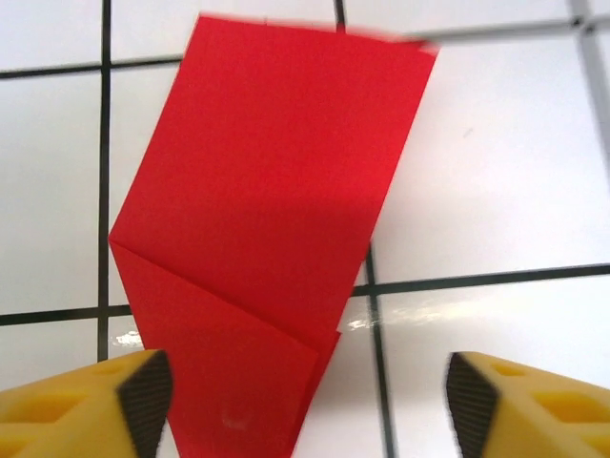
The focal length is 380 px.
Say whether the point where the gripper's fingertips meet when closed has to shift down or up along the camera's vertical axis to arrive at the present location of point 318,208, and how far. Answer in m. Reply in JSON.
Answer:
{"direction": "up", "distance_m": 0.042}

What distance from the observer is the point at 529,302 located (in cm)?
13.7

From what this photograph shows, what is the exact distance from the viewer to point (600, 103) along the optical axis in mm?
149

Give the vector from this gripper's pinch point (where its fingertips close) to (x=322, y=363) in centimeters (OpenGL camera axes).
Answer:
(0.5, -1.1, -3.6)

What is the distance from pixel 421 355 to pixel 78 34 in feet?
0.62

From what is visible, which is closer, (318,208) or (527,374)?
(527,374)

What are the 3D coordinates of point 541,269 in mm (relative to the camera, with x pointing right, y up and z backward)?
(88, -14, -139)

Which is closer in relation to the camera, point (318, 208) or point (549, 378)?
point (549, 378)

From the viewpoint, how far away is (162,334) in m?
0.13

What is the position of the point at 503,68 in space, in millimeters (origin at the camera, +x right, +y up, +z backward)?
(82, 66, -152)

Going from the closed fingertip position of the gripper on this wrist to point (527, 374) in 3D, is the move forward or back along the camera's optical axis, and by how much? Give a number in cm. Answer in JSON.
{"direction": "back", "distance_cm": 1.8}

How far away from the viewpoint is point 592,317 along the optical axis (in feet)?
0.44

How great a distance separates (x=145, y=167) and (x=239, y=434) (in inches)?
4.10

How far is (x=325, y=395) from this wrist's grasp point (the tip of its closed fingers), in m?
0.05

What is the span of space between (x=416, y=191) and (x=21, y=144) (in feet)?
0.52

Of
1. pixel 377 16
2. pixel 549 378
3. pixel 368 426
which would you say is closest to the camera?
pixel 549 378

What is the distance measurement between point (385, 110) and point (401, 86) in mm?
11

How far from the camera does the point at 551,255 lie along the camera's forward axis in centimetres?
13.9

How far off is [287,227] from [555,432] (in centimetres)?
9.6

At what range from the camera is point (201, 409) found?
0.13 metres

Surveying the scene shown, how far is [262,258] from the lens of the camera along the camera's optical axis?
13.5 centimetres

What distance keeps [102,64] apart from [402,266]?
14.8cm

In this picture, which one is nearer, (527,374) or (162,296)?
(527,374)

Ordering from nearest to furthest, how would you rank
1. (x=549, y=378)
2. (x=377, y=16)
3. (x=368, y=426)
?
(x=549, y=378)
(x=368, y=426)
(x=377, y=16)

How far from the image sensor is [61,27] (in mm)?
160

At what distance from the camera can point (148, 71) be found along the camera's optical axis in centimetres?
15.6

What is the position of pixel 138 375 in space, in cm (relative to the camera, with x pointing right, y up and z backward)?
(-3.4, -3.0, -7.8)
